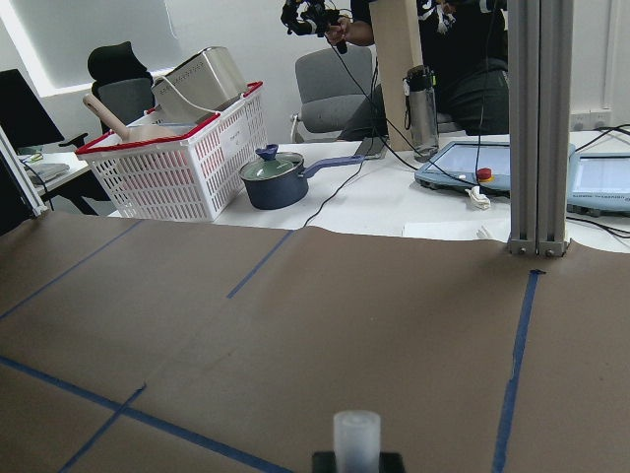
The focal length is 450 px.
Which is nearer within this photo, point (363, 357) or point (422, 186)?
point (363, 357)

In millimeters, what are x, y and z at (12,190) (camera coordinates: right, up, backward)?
(-755, 110, -1127)

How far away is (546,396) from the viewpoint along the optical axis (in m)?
0.422

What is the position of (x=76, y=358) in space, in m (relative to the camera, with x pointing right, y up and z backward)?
(-0.336, -0.173, -0.637)

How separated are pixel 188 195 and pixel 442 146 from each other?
0.663 meters

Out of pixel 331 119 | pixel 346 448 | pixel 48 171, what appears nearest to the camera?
pixel 346 448

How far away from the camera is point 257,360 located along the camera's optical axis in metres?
0.552

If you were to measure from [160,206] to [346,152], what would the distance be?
556 millimetres

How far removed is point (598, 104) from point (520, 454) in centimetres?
222.8

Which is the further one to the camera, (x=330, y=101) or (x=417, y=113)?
(x=330, y=101)

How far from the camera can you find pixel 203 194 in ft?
3.620

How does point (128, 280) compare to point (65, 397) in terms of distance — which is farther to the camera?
point (128, 280)

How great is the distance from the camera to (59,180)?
6.041 feet

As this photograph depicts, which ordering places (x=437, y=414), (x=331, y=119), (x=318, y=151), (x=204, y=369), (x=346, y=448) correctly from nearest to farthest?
(x=346, y=448), (x=437, y=414), (x=204, y=369), (x=318, y=151), (x=331, y=119)

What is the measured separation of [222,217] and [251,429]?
0.766 meters

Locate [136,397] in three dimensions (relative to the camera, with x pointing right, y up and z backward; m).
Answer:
(-0.215, -0.194, -0.544)

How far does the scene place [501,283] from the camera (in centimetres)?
57.1

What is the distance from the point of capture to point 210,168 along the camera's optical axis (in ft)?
3.684

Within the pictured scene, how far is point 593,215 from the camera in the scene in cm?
81.1

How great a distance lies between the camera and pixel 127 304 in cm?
72.9

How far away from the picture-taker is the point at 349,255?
0.704 metres

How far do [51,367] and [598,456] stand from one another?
2.150 ft

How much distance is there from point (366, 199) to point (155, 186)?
519 millimetres
